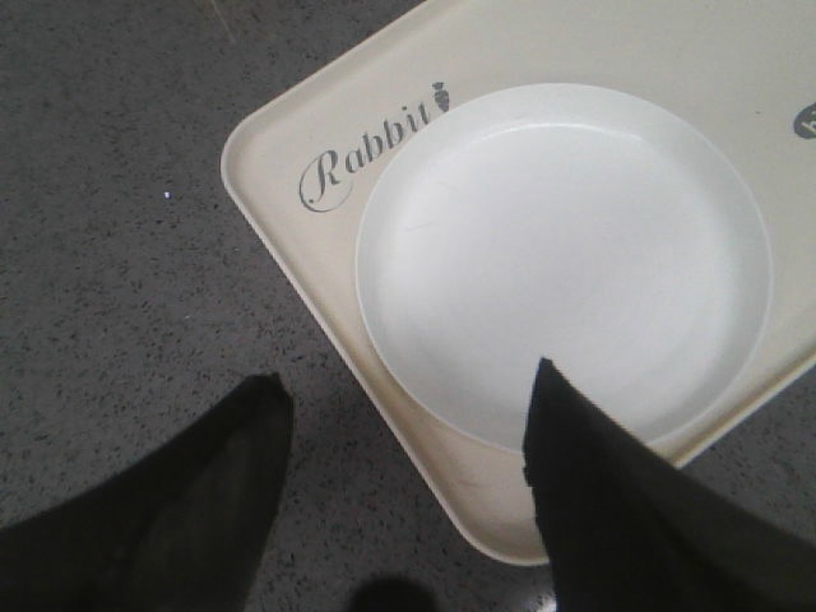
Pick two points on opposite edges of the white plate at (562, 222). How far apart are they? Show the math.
True size ≈ 18.3 cm
Edges: (358, 280), (768, 249)
Size in the image = sqrt((768 - 358)^2 + (280 - 249)^2) = 411 px
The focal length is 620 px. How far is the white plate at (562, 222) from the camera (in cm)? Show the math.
Depth = focal length * true size / size in the image = 620 * 18.3 / 411 = 27.6 cm
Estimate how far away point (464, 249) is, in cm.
30.7
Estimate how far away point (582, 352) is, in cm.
28.4
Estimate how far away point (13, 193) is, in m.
0.355
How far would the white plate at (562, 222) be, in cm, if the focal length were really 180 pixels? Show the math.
Depth = focal length * true size / size in the image = 180 * 18.3 / 411 = 8.0 cm
